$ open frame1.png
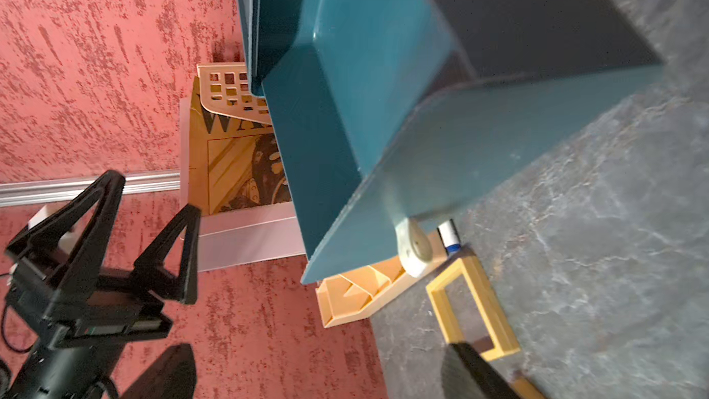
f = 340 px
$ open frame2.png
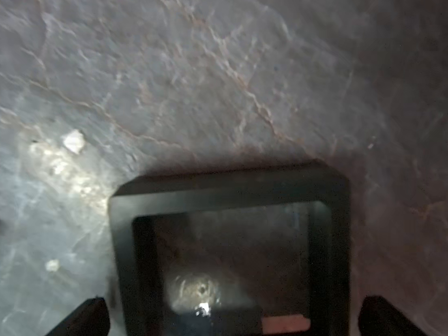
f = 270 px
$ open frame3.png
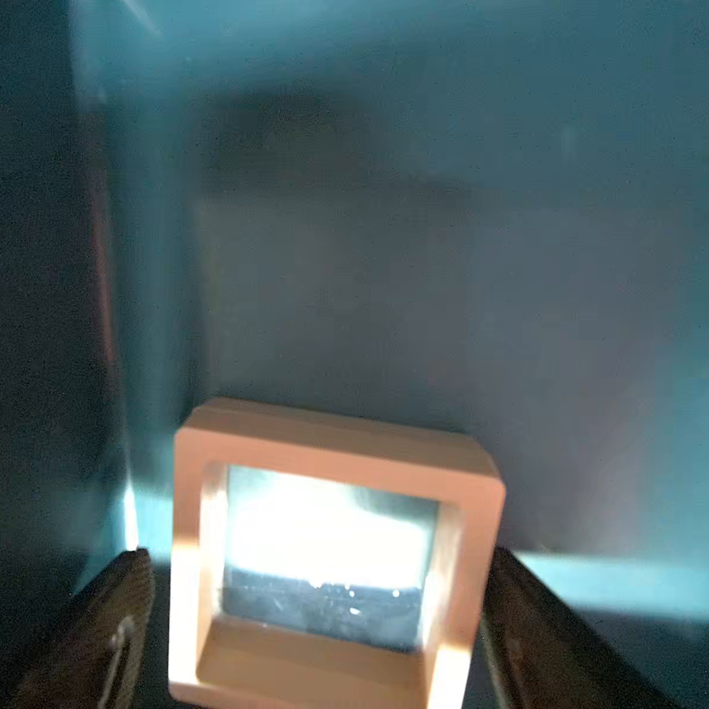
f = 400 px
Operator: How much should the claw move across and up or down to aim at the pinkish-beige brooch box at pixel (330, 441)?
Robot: Right by 0.005 m, up by 0.031 m.
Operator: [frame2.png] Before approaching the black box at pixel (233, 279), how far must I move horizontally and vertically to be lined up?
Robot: Right by 0.001 m, up by 0.004 m.
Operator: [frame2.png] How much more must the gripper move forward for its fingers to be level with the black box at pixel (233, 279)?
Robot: 0.011 m.
